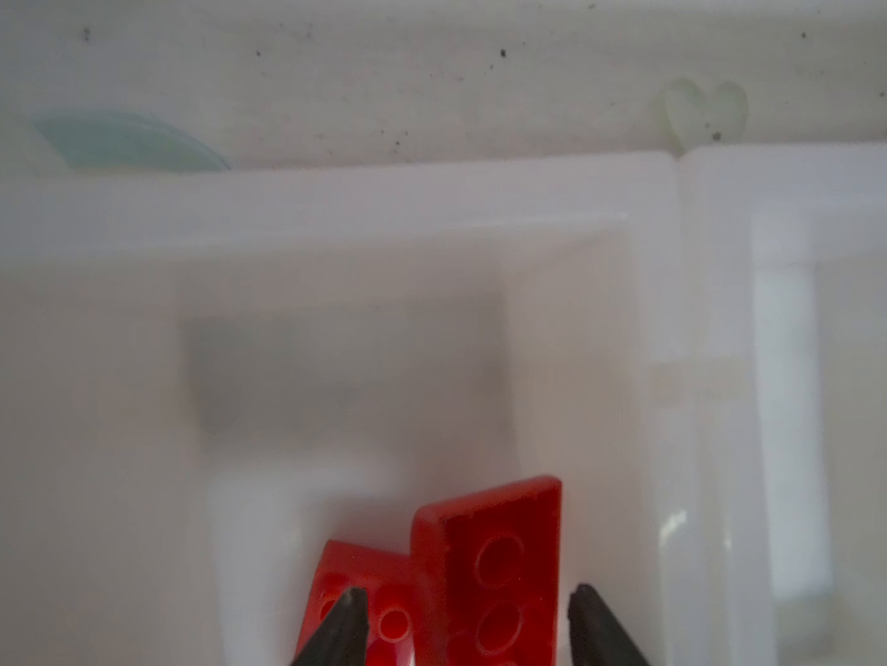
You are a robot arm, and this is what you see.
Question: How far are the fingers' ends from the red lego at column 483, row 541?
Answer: 0.020 m

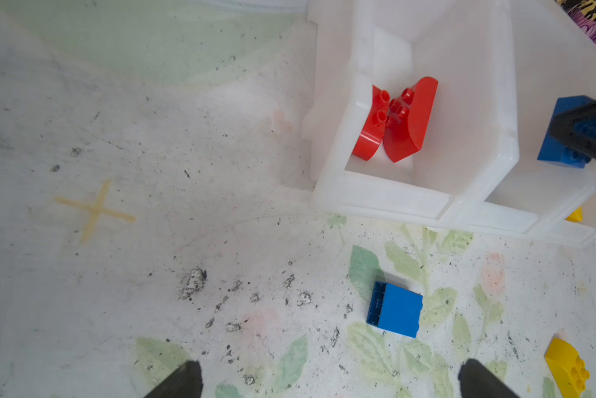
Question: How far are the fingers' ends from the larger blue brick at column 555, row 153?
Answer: 0.227 m

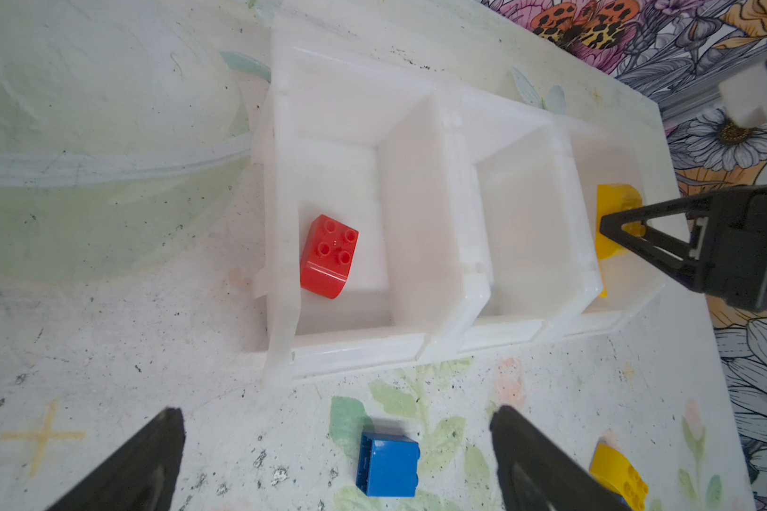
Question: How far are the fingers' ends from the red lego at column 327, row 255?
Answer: 0.124 m

